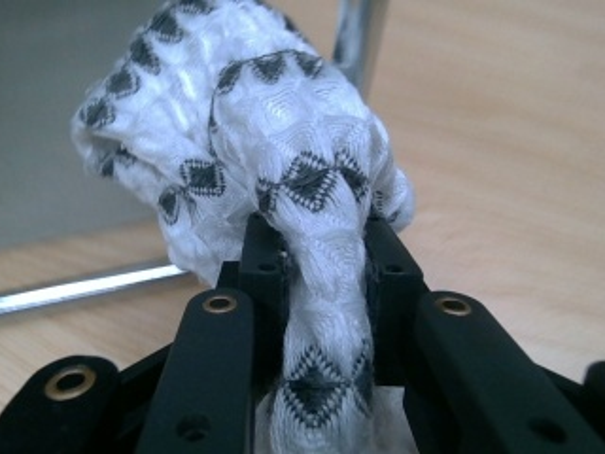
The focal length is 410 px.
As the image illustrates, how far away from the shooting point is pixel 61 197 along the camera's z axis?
17.0 cm

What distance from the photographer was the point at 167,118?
0.315ft

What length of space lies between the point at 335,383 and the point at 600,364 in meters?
0.041

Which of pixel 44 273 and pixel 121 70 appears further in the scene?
pixel 44 273

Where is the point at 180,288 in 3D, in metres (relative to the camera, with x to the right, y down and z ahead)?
(-0.046, 0.023, 0.152)

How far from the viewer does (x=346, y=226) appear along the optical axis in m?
0.082

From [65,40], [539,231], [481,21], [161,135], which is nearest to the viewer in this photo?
[161,135]

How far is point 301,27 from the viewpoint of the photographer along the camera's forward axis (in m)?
0.244

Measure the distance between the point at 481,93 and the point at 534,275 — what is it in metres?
0.106

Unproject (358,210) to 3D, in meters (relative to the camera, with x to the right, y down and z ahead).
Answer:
(0.011, -0.003, 0.085)

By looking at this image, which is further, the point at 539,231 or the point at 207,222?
the point at 539,231

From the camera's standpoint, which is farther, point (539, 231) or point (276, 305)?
point (539, 231)

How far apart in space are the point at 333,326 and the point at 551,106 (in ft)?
0.672

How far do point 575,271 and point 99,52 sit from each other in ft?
0.837

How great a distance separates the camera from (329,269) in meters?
0.080

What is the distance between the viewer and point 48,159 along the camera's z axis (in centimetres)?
18.0

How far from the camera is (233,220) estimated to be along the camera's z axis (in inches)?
3.99

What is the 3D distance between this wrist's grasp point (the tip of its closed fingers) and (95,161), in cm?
6.6

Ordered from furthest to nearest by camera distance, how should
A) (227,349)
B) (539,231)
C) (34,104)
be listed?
(34,104), (539,231), (227,349)

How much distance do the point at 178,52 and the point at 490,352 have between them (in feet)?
0.300

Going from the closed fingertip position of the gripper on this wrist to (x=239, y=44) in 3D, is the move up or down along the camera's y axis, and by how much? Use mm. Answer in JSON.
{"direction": "up", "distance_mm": 50}

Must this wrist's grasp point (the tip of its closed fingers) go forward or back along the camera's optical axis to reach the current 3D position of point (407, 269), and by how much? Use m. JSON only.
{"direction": "back", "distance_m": 0.032}

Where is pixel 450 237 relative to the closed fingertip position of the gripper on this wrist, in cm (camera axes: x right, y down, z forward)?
(5.8, -0.2, 5.9)

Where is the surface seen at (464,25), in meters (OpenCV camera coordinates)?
(0.098, -0.122, 0.254)

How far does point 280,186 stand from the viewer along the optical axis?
3.26 inches

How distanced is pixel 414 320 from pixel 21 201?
0.554 ft

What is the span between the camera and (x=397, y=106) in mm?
212
